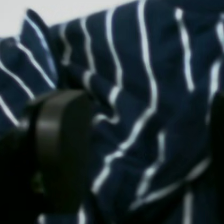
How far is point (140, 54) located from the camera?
171mm

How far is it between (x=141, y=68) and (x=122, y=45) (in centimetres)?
2.2

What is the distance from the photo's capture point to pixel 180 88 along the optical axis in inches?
6.11

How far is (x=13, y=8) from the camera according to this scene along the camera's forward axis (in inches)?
12.87

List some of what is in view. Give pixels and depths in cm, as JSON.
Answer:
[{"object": "T-shirt", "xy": [151, 70], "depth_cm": 16.6}]

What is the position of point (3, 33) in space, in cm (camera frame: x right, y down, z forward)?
(-11.2, -8.2, 33.2)

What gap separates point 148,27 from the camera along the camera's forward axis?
169mm

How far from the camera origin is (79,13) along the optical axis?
0.260 m

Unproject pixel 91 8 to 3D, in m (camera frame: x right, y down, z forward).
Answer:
(-0.016, -0.085, 0.251)

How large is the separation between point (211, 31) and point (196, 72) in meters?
0.022

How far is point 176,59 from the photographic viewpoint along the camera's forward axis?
0.158 m

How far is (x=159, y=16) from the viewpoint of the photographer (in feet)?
0.542

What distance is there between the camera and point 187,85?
0.503ft
